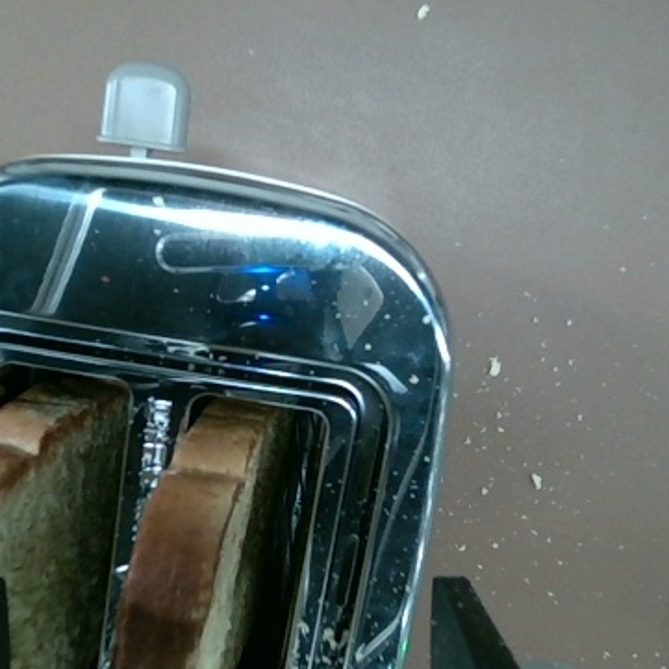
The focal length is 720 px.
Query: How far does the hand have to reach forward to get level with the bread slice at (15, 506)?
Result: 0.007 m
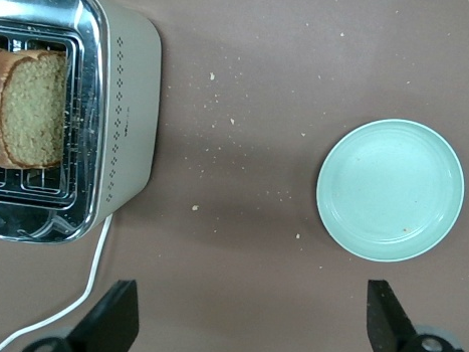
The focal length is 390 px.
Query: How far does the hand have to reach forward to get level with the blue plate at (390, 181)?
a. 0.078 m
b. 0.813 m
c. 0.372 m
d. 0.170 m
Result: c. 0.372 m
